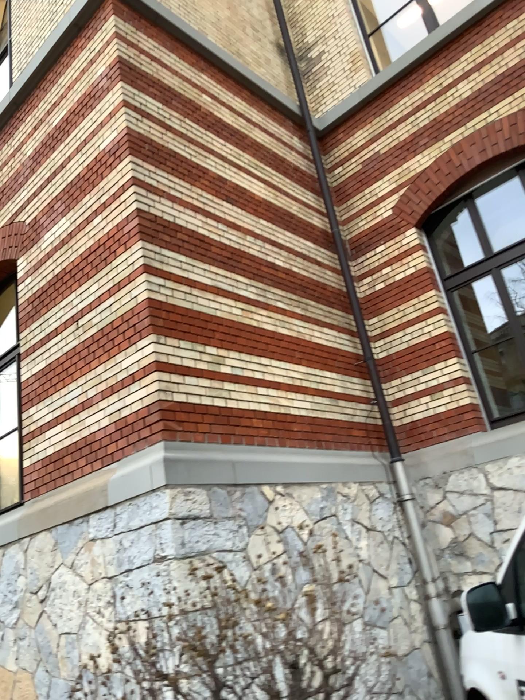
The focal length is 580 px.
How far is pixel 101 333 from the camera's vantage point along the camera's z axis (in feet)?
14.8

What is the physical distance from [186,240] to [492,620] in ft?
11.0

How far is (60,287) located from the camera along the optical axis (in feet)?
16.2

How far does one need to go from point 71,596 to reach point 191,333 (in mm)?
2006

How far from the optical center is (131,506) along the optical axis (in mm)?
3750

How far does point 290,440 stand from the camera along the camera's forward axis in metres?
4.76

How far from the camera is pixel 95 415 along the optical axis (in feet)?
14.4

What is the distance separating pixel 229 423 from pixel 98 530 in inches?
47.0

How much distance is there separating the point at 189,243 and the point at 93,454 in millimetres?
1803

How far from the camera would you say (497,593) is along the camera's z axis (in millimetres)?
2678

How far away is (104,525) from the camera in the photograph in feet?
12.6

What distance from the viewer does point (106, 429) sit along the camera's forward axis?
429 cm

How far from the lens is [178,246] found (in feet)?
15.0

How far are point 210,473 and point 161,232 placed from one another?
189 cm

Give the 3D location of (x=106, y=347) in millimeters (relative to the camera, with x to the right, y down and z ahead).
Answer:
(-1185, 35, 4441)

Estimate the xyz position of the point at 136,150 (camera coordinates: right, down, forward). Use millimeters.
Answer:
(-1042, -1610, 4848)

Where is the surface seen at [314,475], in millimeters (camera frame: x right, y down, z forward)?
(427, 1068, 4645)
